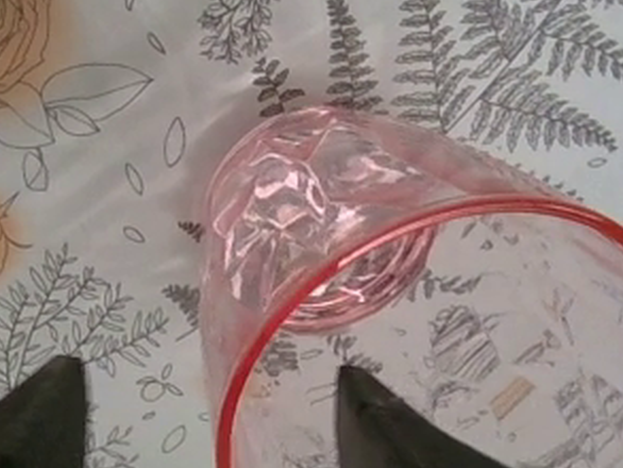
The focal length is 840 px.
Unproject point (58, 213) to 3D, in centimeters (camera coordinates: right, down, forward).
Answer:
(-6.3, -0.5, 20.3)

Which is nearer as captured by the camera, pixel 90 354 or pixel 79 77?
pixel 79 77

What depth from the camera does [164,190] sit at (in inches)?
8.21

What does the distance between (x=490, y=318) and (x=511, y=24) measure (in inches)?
3.35

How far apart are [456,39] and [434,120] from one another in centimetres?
2.1

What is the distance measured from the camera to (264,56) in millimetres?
202

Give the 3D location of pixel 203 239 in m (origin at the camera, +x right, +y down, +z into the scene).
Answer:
(-0.029, 0.001, 0.217)

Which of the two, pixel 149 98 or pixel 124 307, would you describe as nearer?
pixel 149 98

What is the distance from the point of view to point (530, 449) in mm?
281

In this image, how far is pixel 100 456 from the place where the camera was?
0.24 m

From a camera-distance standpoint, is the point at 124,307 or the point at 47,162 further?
the point at 124,307

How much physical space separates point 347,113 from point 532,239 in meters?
0.07

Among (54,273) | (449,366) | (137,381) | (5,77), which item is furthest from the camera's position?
(449,366)

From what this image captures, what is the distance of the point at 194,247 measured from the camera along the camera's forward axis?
21.7 cm

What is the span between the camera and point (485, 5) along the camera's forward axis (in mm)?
212

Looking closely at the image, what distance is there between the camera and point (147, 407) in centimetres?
23.4

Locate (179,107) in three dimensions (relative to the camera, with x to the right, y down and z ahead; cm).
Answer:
(-3.2, -3.1, 20.1)

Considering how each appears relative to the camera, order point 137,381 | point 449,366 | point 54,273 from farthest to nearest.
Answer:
point 449,366 > point 137,381 > point 54,273

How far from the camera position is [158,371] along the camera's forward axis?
0.23 meters

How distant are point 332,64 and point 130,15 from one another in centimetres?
5.0

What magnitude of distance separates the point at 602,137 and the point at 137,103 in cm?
12.6

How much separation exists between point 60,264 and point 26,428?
11.3 centimetres

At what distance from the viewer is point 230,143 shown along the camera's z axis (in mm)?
209
